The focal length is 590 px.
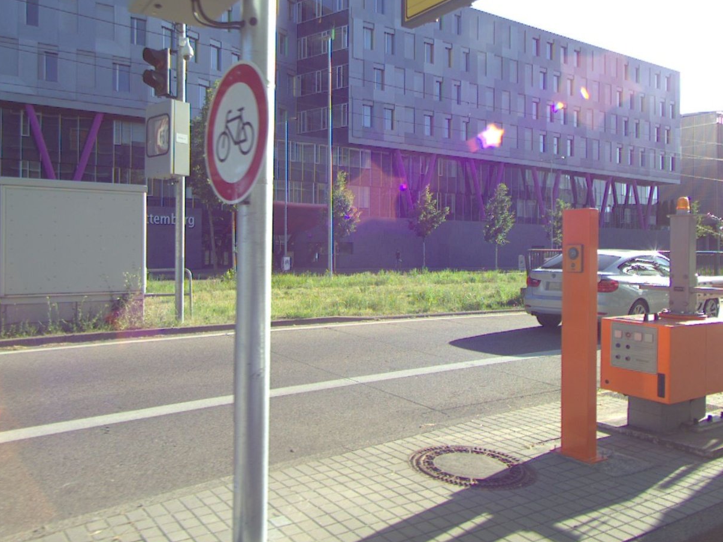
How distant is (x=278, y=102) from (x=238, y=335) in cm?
685

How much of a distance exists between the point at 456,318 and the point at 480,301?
289cm

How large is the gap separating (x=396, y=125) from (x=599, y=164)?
35.4 m

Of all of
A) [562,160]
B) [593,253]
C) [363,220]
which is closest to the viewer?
[593,253]

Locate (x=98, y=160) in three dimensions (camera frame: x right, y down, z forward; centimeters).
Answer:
(-2058, -833, 4380)

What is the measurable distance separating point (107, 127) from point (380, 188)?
2793 cm

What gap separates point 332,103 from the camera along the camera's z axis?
251 centimetres

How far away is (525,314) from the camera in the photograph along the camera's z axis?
460 inches

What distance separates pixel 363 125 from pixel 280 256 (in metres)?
23.0

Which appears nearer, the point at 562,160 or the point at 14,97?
the point at 14,97

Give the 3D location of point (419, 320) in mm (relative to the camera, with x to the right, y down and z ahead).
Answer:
(1051, 894, 11358)

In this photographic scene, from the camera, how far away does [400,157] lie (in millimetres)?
62019

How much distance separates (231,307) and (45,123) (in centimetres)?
3780

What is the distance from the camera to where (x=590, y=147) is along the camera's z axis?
8137 cm

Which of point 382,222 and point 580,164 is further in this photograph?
point 580,164

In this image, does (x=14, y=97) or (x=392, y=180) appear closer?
(x=14, y=97)

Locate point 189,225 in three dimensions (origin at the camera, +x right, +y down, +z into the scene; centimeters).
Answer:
(-1423, -362, 4747)

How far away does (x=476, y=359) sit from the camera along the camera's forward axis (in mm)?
7778

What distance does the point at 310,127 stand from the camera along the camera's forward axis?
238 cm

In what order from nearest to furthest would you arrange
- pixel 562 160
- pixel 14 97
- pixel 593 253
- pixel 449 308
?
pixel 593 253 < pixel 449 308 < pixel 14 97 < pixel 562 160

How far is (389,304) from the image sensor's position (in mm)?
12964

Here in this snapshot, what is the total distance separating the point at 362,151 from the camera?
59749 mm

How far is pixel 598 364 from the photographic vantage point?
4.90m
